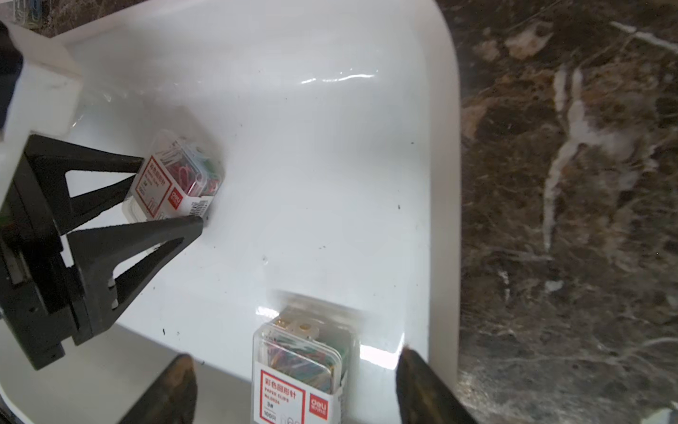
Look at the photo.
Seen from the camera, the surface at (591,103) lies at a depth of 14.1 cm.
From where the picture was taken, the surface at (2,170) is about 10.2 cm away.
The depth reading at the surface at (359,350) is 18.4 cm.
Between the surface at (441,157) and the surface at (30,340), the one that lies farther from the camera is the surface at (30,340).
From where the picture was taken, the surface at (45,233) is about 13.5 cm away.
